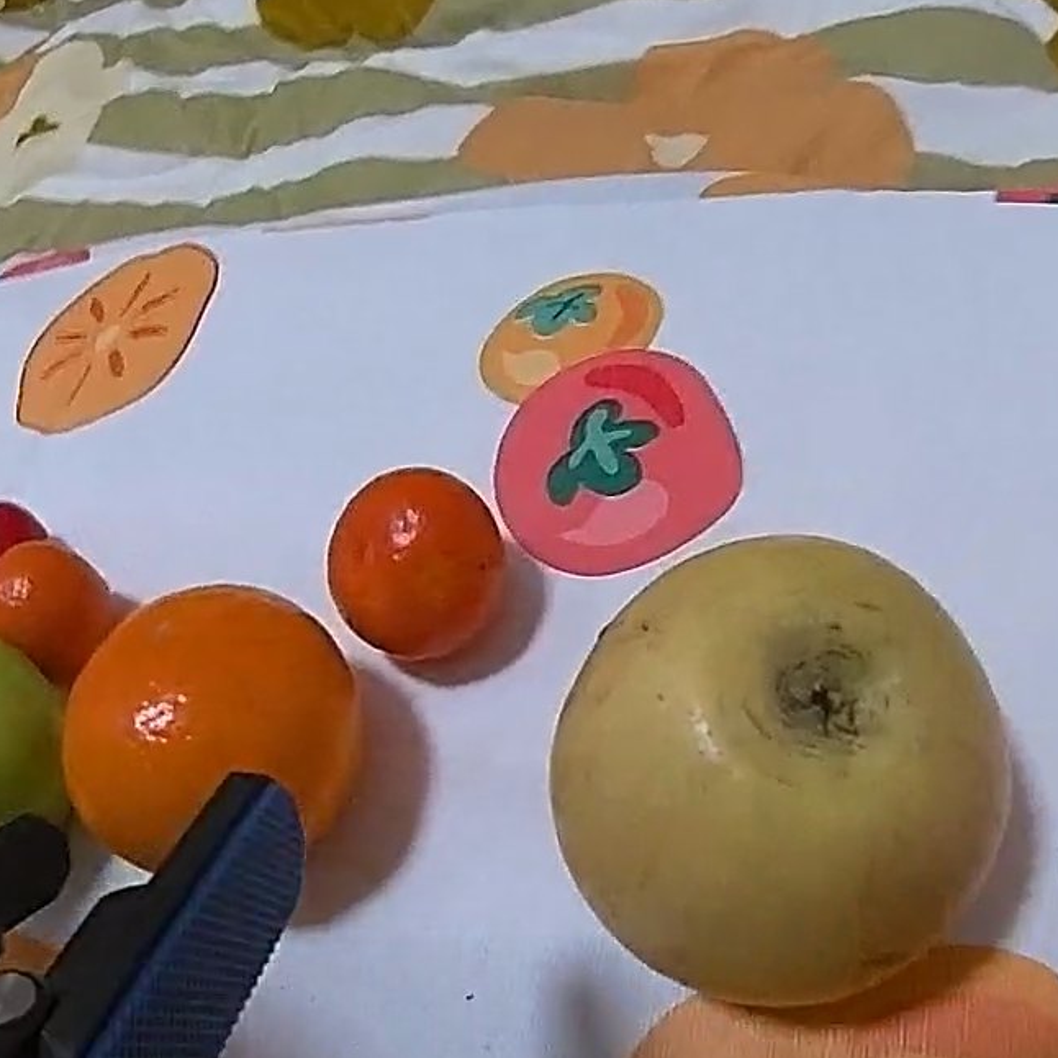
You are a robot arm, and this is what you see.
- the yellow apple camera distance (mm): 124
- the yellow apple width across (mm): 66
